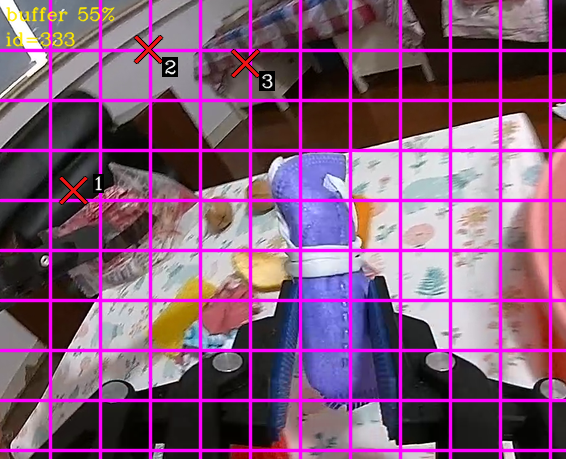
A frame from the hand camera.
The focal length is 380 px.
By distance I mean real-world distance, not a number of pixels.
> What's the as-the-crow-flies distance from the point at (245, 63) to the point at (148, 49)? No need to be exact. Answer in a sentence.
Measured in 3D, the distance from the point at (245, 63) to the point at (148, 49) is 56 cm.
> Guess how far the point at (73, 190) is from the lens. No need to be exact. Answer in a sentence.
In this image, the depth of the point at (73, 190) is roughly 136 cm.
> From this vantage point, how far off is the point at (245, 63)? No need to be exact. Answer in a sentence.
The photo places the point at (245, 63) at a depth of 183 cm.
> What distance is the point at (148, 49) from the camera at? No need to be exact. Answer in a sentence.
The camera sees the point at (148, 49) at a depth of 179 cm.
